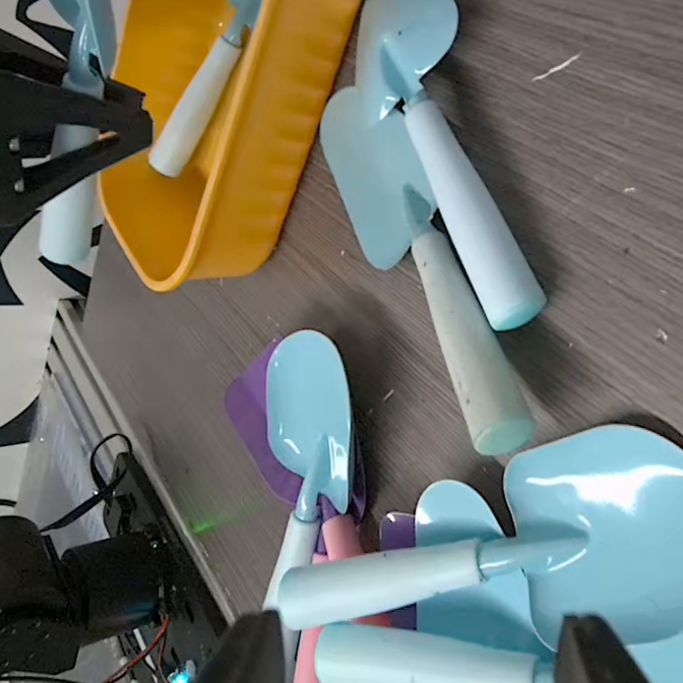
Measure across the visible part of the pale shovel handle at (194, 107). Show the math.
True size ≈ 9.6 cm
Opposite edges: (158, 172), (231, 43)
Size in pixels = √((231 − 158)² + (172 − 43)²) = 148 px
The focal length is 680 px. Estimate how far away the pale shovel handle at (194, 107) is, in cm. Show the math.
Depth = focal length × true size / size in pixels = 680 × 9.6 / 148 = 44.1 cm
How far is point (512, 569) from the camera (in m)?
0.280
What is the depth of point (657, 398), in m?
0.254
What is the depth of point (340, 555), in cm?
35.0
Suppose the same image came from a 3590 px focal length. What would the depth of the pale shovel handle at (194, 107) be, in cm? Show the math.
Depth = focal length × true size / size in pixels = 3590 × 9.6 / 148 = 232.9 cm
